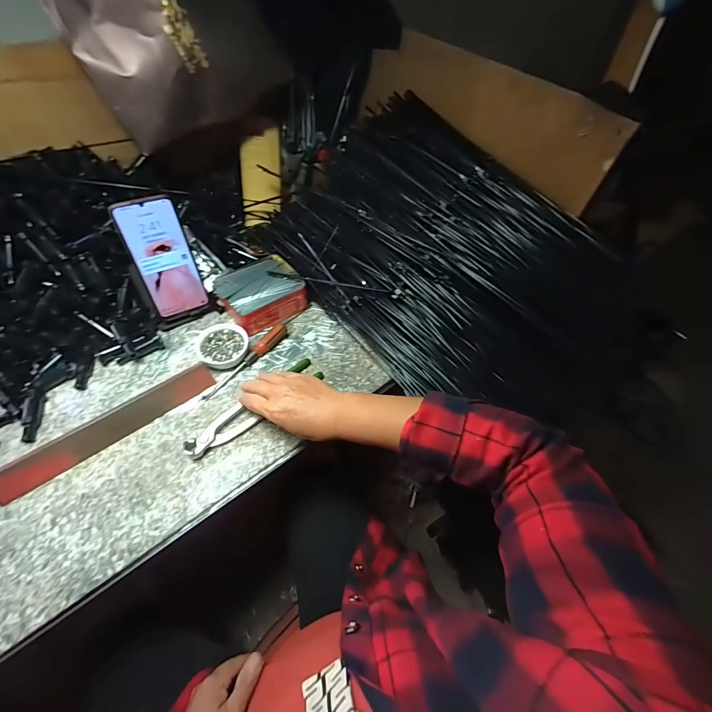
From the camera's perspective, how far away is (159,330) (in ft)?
1.81

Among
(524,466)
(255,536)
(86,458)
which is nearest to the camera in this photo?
(524,466)

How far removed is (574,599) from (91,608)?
806 mm

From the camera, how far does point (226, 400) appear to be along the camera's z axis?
1.609 feet

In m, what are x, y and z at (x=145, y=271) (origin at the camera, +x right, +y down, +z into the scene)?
(-0.297, -0.119, 0.497)

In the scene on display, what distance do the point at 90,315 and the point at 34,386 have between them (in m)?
0.12

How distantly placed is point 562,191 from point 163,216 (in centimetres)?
60.4

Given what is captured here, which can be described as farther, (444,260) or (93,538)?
(444,260)

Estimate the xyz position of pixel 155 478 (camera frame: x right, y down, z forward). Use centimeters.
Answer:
(-24.3, 14.9, 42.6)

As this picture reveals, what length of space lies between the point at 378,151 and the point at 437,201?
14.3cm

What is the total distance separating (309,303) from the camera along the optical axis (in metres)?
0.61

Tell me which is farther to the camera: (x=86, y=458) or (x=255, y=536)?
(x=255, y=536)

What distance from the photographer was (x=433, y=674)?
0.766 feet

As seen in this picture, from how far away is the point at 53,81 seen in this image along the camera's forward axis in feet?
1.82

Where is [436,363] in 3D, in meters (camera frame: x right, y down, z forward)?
(0.123, 0.011, 0.531)

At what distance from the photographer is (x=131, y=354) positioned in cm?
50.3

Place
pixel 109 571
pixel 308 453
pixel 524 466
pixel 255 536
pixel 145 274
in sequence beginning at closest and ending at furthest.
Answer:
pixel 524 466
pixel 109 571
pixel 145 274
pixel 308 453
pixel 255 536

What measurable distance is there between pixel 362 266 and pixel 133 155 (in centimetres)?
48.1

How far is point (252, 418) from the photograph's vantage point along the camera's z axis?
470 millimetres

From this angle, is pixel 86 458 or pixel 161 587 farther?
pixel 161 587

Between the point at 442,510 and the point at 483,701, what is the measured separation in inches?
38.37

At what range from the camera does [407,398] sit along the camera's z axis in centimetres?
38.8

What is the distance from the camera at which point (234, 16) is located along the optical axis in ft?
1.78
